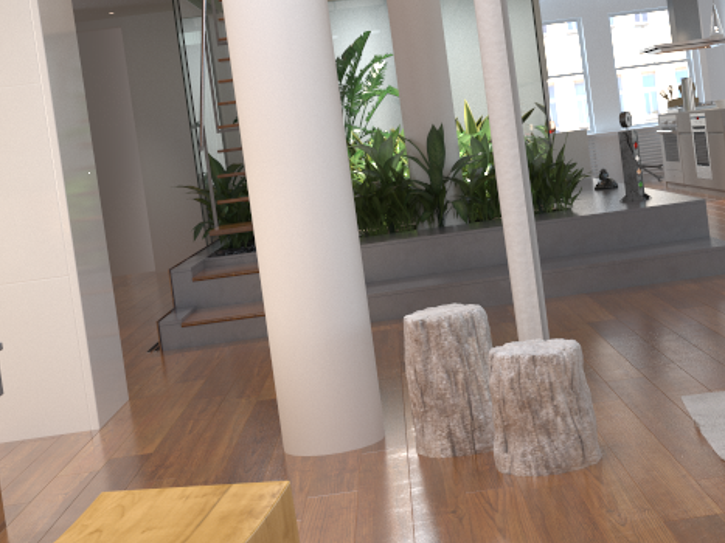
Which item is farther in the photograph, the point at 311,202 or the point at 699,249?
the point at 699,249

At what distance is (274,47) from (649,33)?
13.7 meters

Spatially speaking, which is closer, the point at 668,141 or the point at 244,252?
the point at 244,252

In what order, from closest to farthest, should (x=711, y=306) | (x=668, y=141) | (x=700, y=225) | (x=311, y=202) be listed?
1. (x=311, y=202)
2. (x=711, y=306)
3. (x=700, y=225)
4. (x=668, y=141)

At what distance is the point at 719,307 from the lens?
6.15m

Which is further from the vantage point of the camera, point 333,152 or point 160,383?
point 160,383

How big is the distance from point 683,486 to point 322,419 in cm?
132

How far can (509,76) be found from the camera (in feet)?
14.8

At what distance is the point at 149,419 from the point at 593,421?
7.17ft

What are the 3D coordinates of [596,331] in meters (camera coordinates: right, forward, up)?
(1.03, 5.99, -0.26)

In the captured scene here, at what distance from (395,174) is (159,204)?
15.6 feet

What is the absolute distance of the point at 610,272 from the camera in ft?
23.9

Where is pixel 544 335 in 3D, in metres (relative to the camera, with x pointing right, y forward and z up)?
(0.61, 4.57, -0.21)

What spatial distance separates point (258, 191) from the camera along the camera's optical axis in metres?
4.34

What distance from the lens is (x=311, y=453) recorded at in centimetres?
438

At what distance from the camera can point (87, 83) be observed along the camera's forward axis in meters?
12.9

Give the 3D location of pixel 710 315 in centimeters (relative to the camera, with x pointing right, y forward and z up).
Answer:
(153, 597, -20)

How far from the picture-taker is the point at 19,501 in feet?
14.3

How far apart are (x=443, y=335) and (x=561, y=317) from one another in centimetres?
259

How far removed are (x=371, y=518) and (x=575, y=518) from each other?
0.55 meters

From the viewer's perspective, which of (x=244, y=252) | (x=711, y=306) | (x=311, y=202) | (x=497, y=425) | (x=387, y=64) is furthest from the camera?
(x=387, y=64)

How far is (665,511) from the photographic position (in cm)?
323

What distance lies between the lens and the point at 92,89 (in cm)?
1292
